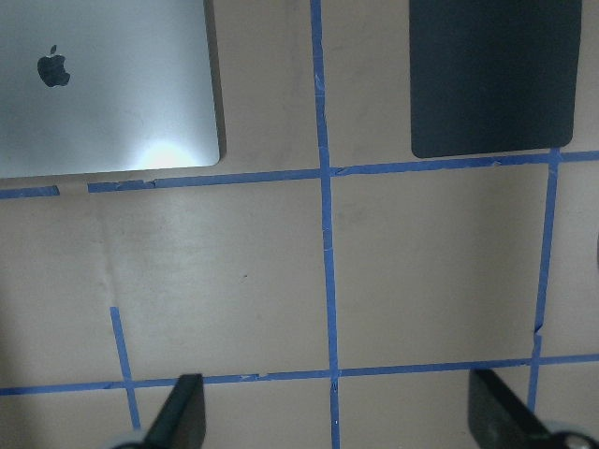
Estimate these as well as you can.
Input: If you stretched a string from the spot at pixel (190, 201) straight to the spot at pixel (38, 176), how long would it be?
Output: 15.9 cm
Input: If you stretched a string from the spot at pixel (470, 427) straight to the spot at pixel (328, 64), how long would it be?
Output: 36.0 cm
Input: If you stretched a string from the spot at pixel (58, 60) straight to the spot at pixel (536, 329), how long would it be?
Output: 58.7 cm
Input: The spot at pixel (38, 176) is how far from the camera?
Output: 45.0 cm
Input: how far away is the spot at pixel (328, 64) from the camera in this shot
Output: 42.5 cm
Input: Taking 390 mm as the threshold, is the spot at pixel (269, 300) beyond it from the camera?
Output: yes
